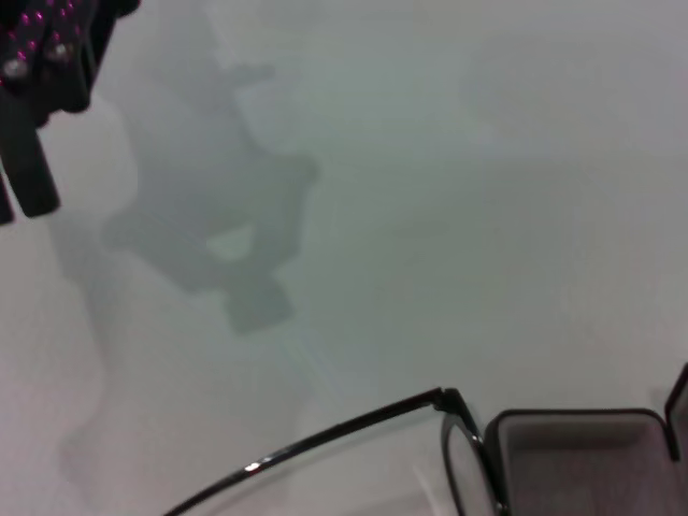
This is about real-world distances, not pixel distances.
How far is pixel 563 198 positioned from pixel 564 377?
0.325 feet

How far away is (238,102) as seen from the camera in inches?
13.84

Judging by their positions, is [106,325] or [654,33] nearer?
[106,325]

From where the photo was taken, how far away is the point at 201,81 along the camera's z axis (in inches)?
14.04

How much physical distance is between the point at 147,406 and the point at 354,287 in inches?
4.08

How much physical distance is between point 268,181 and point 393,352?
0.356ft

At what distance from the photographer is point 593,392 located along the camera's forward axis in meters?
0.29

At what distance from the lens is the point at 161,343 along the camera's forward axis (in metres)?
0.28

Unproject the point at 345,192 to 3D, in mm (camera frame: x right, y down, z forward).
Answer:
(-3, -34, 329)

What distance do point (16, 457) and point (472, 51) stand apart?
12.28 inches

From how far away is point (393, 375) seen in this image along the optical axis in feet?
0.93

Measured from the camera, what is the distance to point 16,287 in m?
0.29

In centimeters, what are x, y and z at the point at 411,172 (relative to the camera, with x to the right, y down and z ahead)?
(3.1, -4.5, 33.9)

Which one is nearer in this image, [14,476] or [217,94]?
[14,476]

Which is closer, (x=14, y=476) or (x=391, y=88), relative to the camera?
(x=14, y=476)

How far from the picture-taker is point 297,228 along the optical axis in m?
0.32

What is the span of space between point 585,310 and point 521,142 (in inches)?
3.96

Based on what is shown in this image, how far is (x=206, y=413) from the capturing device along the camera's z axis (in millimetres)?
271

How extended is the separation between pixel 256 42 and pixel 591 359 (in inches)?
9.74

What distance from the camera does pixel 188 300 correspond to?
29.6 centimetres

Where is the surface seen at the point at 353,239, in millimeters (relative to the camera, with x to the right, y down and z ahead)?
(1, -10, 317)
